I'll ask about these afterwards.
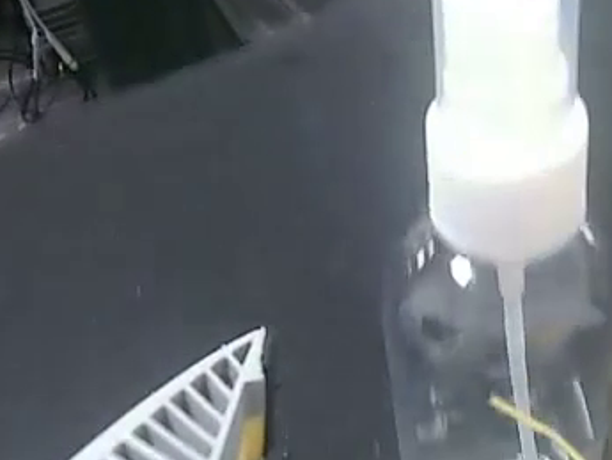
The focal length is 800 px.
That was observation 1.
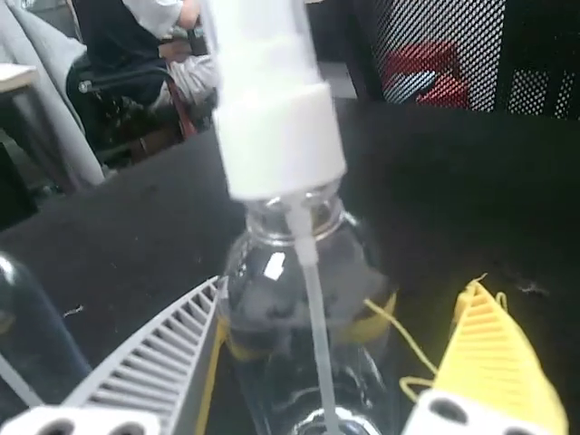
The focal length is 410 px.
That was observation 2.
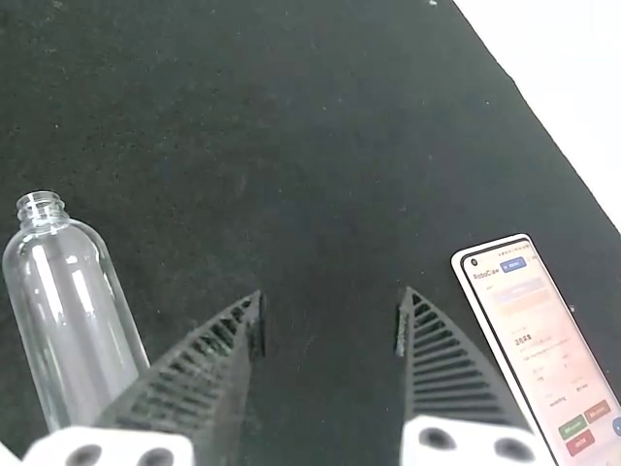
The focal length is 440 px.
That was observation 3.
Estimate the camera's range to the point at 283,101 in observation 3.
Close to 0.297m.
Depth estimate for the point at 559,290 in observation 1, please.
I'd estimate 0.120m.
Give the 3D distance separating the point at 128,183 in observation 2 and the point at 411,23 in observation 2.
Best guess: 1.670m.
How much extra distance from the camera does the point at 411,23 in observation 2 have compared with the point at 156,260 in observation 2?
by 1.436m
